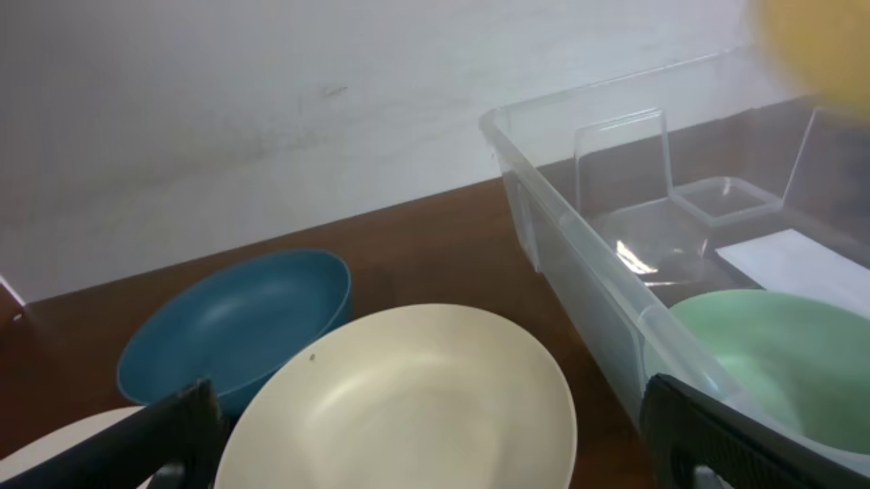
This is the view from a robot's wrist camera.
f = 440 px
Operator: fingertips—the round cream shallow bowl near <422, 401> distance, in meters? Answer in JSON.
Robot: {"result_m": 0.23}
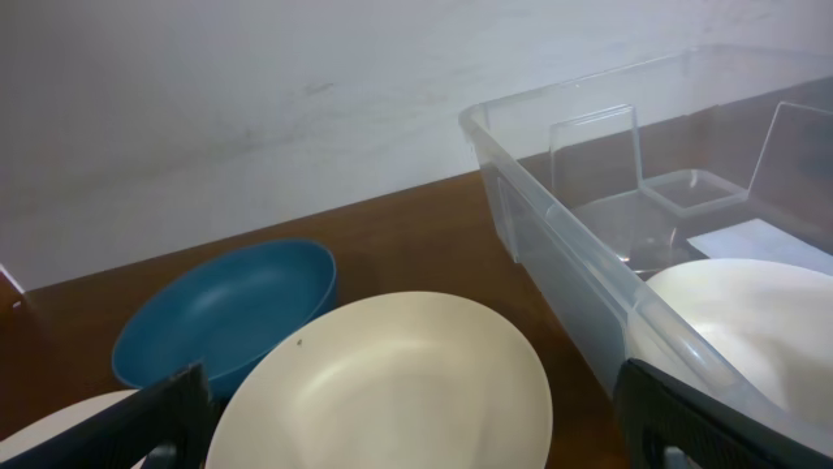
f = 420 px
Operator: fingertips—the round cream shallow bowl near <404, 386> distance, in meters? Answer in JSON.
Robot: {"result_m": 0.23}
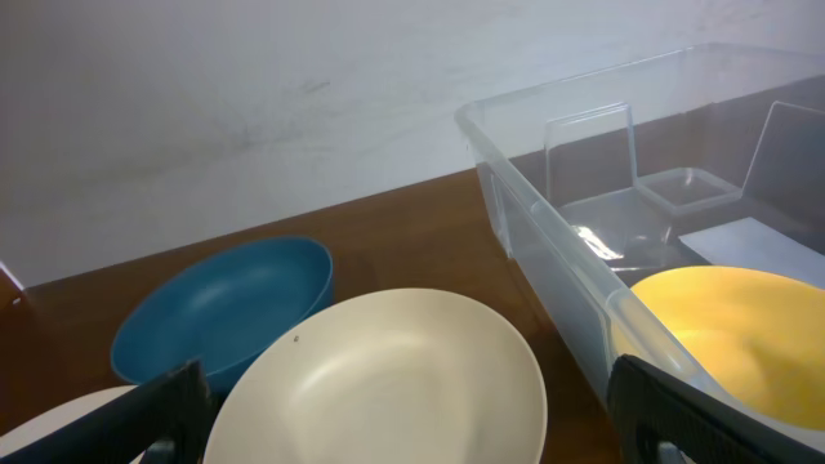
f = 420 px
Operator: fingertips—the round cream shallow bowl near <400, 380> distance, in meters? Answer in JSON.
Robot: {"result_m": 0.23}
